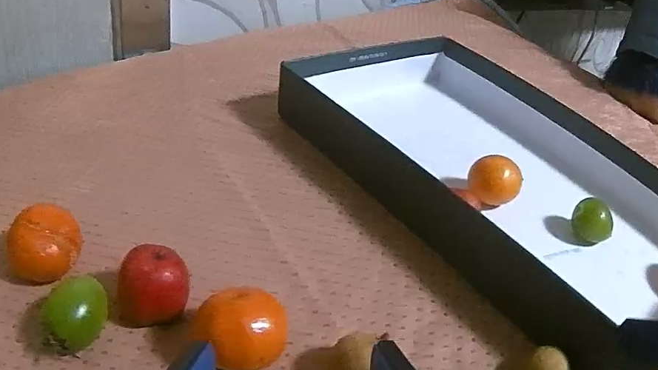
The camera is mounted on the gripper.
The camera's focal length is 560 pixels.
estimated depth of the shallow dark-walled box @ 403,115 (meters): 0.414
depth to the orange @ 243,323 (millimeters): 213
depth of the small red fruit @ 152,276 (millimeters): 230
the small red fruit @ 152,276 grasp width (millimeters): 32
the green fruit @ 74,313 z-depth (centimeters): 21.7
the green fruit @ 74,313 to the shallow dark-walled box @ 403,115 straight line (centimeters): 29.0
